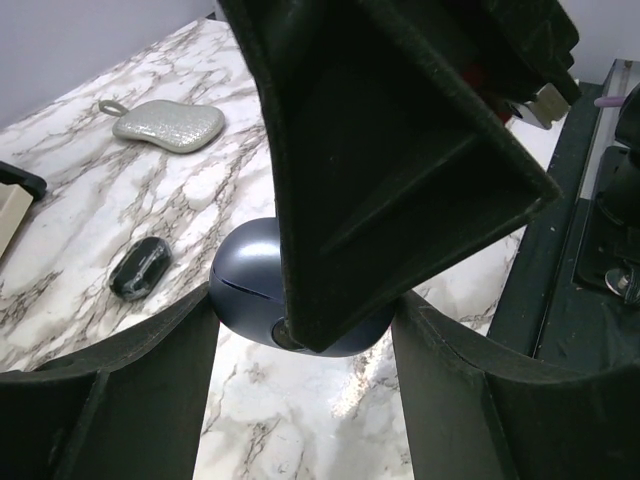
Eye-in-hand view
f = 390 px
distance from the silver pouch at 167,122 to point 281,422, in cm?
=> The Euclidean distance from the silver pouch at 167,122 to point 281,422 measures 40.7 cm.
The silver pouch at 167,122 — depth, in cm?
=> The distance between the lens and the silver pouch at 167,122 is 50.8 cm.
Depth order question: does point 103,75 come after point 464,133 going away from the camera?
=> Yes.
distance from point 530,243 to point 494,440, in cm?
=> Straight-line distance, point 530,243 to point 494,440: 34.4 cm.
Say which is more distant from the camera: point 194,312 or point 281,422.
=> Of point 194,312 and point 281,422, the one farther from the camera is point 281,422.
From where this photo was taken, how far away is point 494,440, in cm?
=> In camera coordinates, point 494,440 has a depth of 6.0 cm.
What distance is point 313,190 from the camera at, in cm?
=> The depth of point 313,190 is 9.0 cm.
Camera-to-point 530,243 range, in cm?
=> In this image, the depth of point 530,243 is roughly 36.0 cm.
